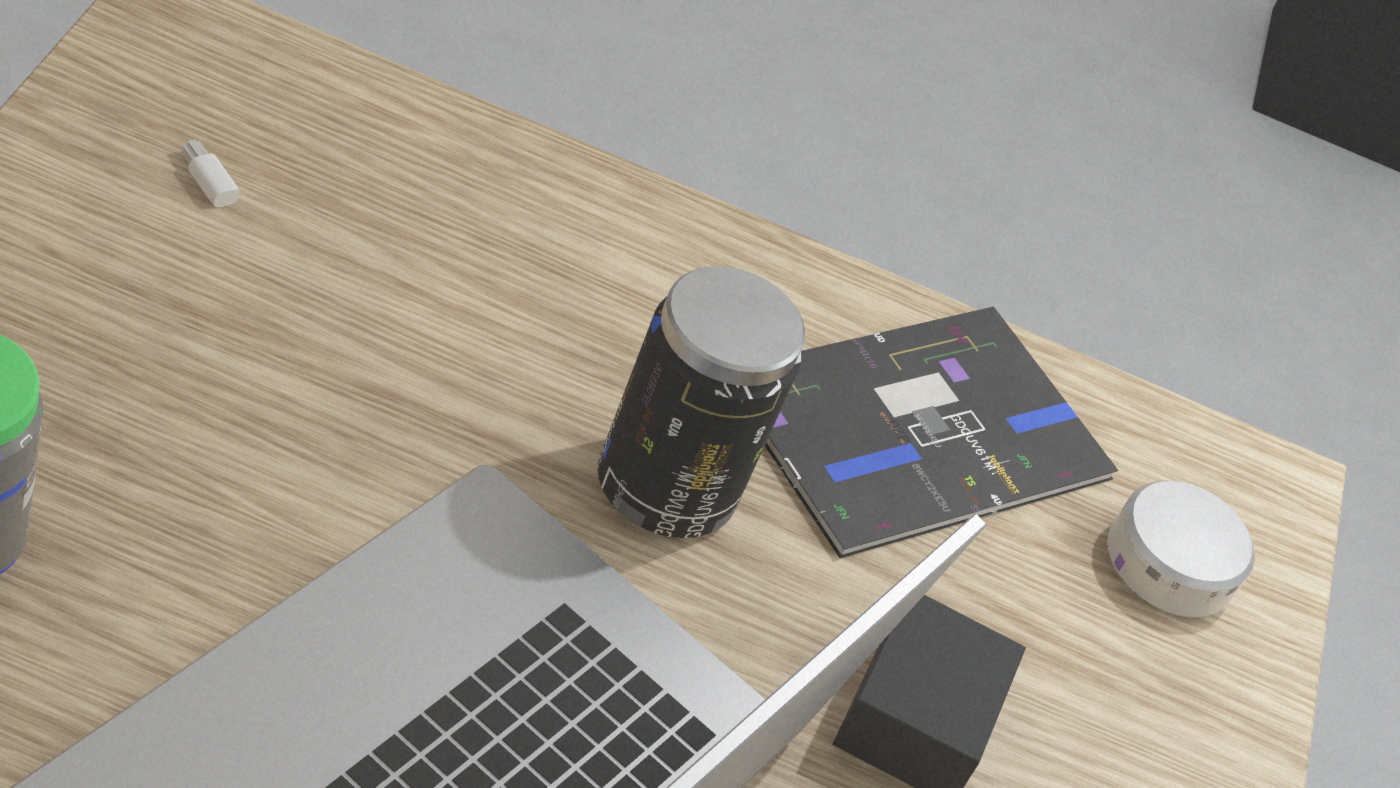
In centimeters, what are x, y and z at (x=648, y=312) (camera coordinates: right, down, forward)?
(-3.2, -5.1, 148.6)

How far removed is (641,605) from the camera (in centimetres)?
131.1

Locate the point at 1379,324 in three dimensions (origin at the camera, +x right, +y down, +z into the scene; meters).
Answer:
(0.767, -0.079, 2.689)

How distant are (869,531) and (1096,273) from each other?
4.177 ft

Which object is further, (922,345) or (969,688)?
(922,345)

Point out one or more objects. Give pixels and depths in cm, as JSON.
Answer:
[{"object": "can", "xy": [1180, 548], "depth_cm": 142.5}, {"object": "plug", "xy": [210, 174], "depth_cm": 144.0}]

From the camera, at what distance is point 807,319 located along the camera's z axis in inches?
59.92

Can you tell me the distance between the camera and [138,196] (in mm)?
1430

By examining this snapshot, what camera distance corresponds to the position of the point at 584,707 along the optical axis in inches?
49.30

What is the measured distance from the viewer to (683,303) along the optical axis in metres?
1.28

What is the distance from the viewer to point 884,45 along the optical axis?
2.78 metres

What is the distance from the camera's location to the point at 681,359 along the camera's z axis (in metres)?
1.28

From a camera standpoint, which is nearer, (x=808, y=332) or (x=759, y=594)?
(x=759, y=594)

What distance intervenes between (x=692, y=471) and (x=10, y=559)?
1.197 feet

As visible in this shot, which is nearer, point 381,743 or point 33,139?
point 381,743

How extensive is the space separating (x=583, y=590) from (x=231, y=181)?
13.78 inches

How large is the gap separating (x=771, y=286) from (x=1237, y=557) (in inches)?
13.67

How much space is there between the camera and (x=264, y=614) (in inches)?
48.68
